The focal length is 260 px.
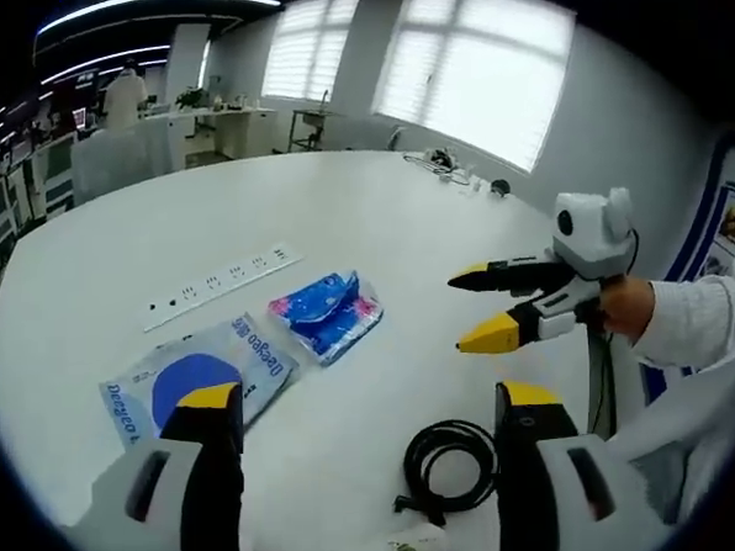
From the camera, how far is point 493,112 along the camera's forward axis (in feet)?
5.703

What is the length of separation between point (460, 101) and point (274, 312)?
2.441 m

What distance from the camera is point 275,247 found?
0.438m

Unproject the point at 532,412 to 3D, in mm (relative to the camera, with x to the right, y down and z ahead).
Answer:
(64, 53, 76)

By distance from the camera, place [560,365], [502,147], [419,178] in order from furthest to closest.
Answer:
[502,147]
[419,178]
[560,365]

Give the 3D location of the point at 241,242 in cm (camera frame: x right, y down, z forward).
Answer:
(-22.7, -5.9, 42.6)

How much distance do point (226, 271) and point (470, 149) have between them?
89.83 inches

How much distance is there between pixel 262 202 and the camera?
56.2 centimetres

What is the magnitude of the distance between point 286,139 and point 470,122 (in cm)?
228.9

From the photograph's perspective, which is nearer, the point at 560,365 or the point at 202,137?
the point at 560,365

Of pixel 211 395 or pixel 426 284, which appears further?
pixel 426 284

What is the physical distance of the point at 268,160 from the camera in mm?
833

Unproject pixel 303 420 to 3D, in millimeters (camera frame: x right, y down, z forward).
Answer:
(-64, 146, 226)

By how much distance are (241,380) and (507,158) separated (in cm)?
237.8

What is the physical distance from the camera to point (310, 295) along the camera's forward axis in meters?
0.359

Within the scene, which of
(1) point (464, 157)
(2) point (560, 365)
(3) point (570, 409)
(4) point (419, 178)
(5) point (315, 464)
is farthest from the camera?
(1) point (464, 157)

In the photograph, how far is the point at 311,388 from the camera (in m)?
0.257

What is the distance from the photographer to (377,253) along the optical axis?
50.0 cm

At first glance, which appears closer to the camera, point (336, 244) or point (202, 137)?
point (336, 244)

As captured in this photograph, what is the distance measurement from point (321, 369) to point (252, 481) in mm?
151

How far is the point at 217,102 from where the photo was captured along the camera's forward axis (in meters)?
2.184

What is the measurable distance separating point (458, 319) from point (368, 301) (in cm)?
15.1

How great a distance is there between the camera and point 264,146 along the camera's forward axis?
2851 millimetres
